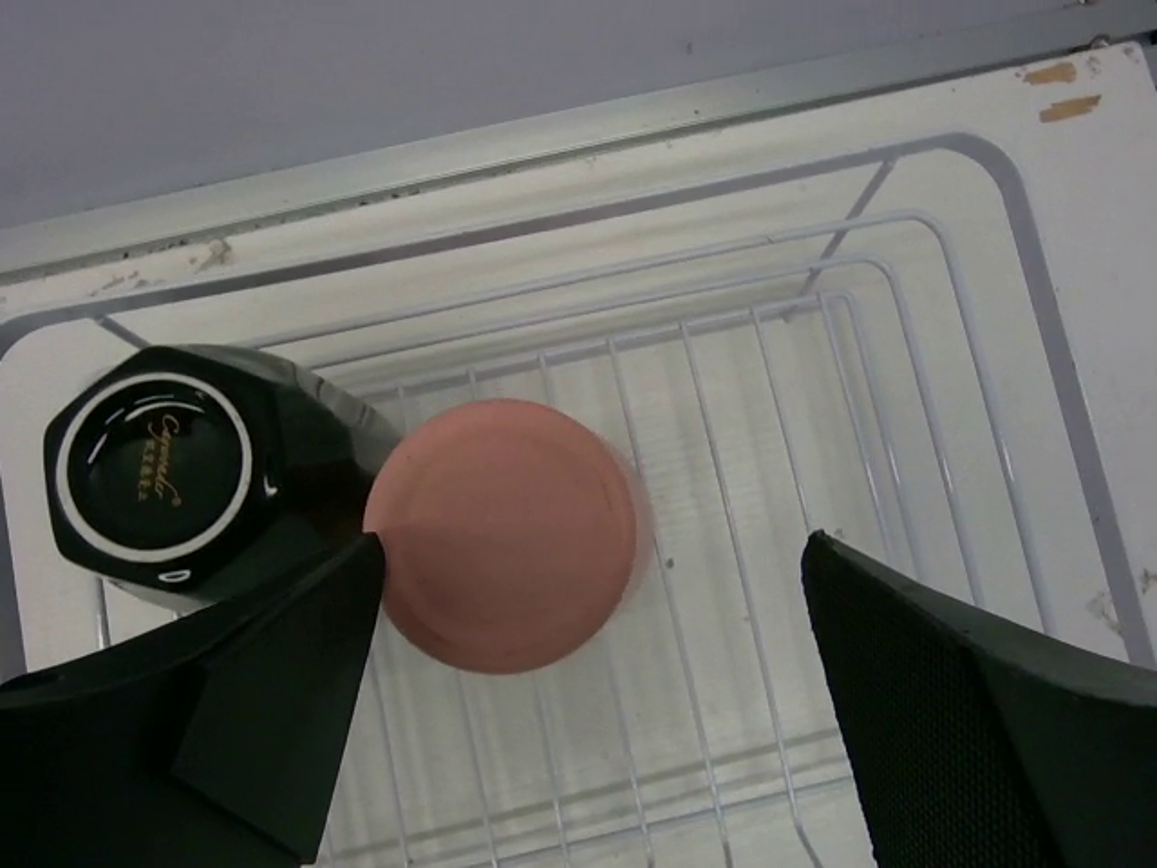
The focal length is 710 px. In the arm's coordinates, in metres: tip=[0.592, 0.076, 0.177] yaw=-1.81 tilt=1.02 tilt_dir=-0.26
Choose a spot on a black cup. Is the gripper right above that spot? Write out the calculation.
Black cup: pixel (210, 469)
Spot straight below the gripper: (585, 531)
Gap right in the image ≈ -0.091 m
Gap up in the image ≈ 0.015 m
Image right, in the arm's axes = (cos(yaw), sin(yaw)) = (cos(-1.81), sin(-1.81)) = (-0.237, -0.972)
Image up, in the arm's axes = (-sin(yaw), cos(yaw)) = (0.972, -0.237)
Move = gap right × image right + gap up × image up = -0.091 × (-0.237, -0.972) + 0.015 × (0.972, -0.237) = (0.036, 0.085) m
Target = tip + move = (0.592, 0.076) + (0.036, 0.085) = (0.628, 0.161) m
Length of the move = √(0.036² + 0.085²) = 0.092 m
Lined up (within 0.02 m)? 0.092 ≥ 0.02, so no
